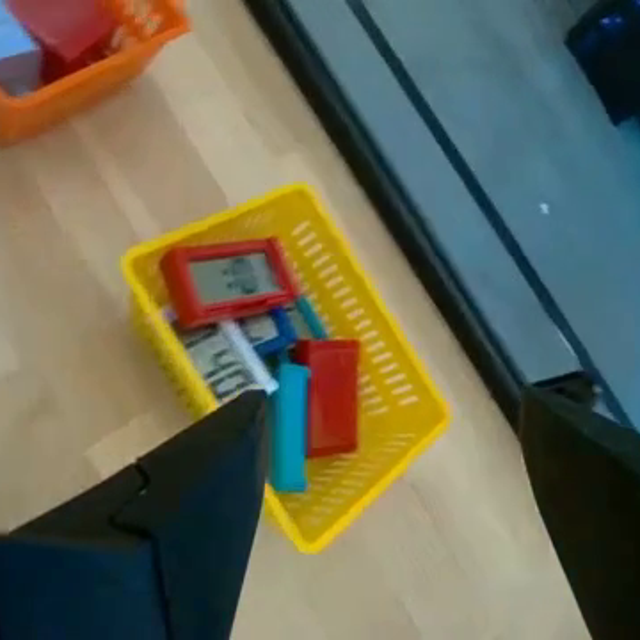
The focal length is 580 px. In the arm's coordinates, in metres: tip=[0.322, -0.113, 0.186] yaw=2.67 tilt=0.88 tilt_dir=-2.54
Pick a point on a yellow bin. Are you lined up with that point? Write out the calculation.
Yellow bin: pixel (386, 384)
Spot straight below the gripper: (155, 497)
Offset right in the image ≈ 0.114 m
Offset up in the image ≈ 0.064 m
Image right, in the arm's axes = (cos(yaw), sin(yaw)) = (cos(2.67), sin(2.67)) = (-0.891, 0.454)
Image up, in the arm's axes = (-sin(yaw), cos(yaw)) = (-0.454, -0.891)
Move = offset right · image right + offset up · image up = 0.114 · (-0.891, 0.454) + 0.064 · (-0.454, -0.891) = (-0.131, -0.005) m
Target = tip + move = (0.322, -0.113) + (-0.131, -0.005) = (0.191, -0.118) m
Length of the move = √((-0.131)² + (-0.005)²) = 0.131 m
Lined up (within 0.02 m)? 0.131 ≥ 0.02, so no
